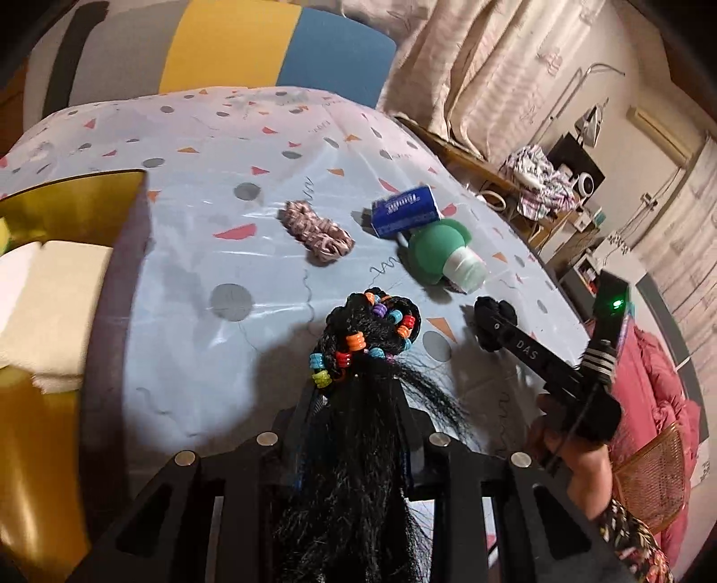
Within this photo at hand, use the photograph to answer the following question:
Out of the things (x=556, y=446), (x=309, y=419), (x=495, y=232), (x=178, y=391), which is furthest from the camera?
(x=495, y=232)

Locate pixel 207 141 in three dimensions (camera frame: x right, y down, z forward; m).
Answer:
(-0.207, -0.245, 0.298)

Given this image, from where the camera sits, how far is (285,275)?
8.06 inches

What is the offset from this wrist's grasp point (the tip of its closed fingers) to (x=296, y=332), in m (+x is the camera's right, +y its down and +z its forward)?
(-0.036, -0.022, 0.047)

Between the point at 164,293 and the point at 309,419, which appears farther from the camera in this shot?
the point at 164,293

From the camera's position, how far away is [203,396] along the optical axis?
0.126 metres

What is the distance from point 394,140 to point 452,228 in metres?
0.374

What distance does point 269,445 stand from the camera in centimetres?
7.3

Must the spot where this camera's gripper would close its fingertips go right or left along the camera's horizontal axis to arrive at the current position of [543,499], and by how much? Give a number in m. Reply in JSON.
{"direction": "right", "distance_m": 0.053}

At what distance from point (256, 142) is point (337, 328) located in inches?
14.75

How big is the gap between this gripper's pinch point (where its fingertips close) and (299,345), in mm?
56

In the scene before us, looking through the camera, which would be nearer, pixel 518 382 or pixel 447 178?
pixel 518 382

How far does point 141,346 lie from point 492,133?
5.086 ft

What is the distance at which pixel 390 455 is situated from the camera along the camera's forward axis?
0.265ft

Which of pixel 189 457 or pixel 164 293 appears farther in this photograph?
pixel 164 293

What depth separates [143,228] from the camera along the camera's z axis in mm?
148

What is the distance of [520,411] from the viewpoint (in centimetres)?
21.1

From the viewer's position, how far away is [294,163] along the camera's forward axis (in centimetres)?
32.7

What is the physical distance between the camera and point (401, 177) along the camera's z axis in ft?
1.349

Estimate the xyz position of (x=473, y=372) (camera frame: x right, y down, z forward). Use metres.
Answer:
(0.106, 0.052, 0.220)

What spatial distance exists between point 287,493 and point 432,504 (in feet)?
0.394

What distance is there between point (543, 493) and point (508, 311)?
24.3 centimetres

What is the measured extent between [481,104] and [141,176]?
134.0 centimetres

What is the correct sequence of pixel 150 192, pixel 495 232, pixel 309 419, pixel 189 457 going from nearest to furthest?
pixel 189 457 → pixel 309 419 → pixel 150 192 → pixel 495 232

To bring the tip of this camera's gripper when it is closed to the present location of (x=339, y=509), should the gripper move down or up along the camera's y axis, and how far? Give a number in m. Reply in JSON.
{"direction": "down", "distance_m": 0.022}

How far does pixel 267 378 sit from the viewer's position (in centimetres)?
14.9

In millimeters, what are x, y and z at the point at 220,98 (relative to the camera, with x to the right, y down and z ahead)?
(-340, -554, 487)
